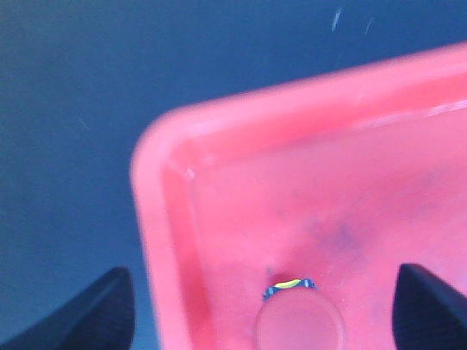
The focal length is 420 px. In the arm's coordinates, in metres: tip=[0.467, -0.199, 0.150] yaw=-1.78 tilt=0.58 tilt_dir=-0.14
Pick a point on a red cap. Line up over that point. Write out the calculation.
Red cap: at (301, 337)
Spot straight below the gripper: (271, 287)
Error right in the image ≈ 0.012 m
Error up in the image ≈ -0.020 m
Image right, in the arm's axes = (cos(yaw), sin(yaw)) = (cos(-1.78), sin(-1.78)) = (-0.208, -0.978)
Image up, in the arm's axes = (-sin(yaw), cos(yaw)) = (0.978, -0.208)
Move = error right × image right + error up × image up = 0.012 × (-0.208, -0.978) + (-0.020) × (0.978, -0.208) = (-0.022, -0.008) m
Target = tip + move = (0.467, -0.199) + (-0.022, -0.008) = (0.445, -0.207) m
Distance to move = √((-0.022)² + (-0.008)²) = 0.023 m
Lined up to begin with (within 0.02 m)? 0.023 ≥ 0.02, so no
